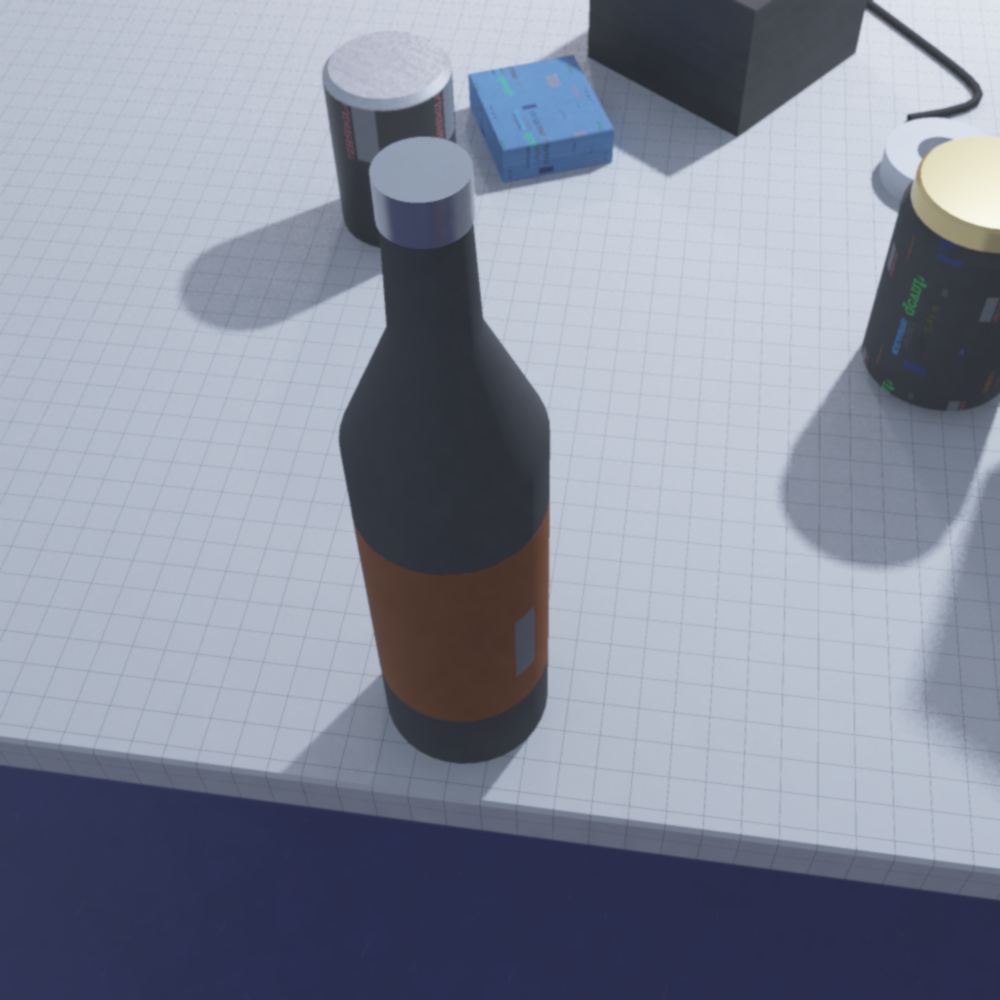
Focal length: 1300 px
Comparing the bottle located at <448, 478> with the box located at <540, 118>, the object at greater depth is the box.
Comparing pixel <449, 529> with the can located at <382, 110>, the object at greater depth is the can located at <382, 110>.
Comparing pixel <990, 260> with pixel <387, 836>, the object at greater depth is pixel <387, 836>.
